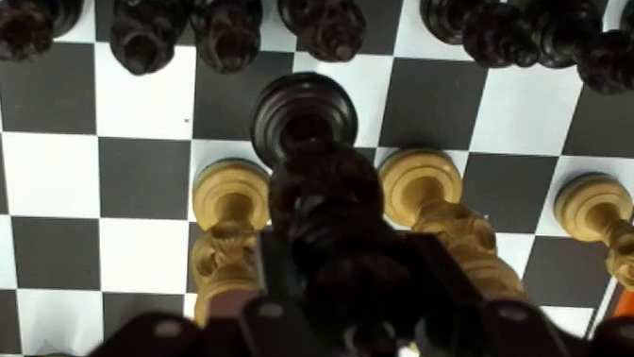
In camera coordinates, the chessboard @ (146, 175) has a depth of 29.1 cm.
The camera is separated from point (175, 127) by 28.3 cm.
Looking through the camera, point (305, 175) is about 18.7 cm away.
Measured from the camera, point (158, 159) is 28.8 cm away.
Between point (99, 329) and point (102, 75), the greater distance from the camera belongs to point (99, 329).
The chessboard @ (146, 175) lies at a distance from point (224, 181) of about 3.5 cm.
Point (33, 208) has a depth from the camera of 29.0 cm.
The distance between the lens and point (224, 181) is 28.5 cm.
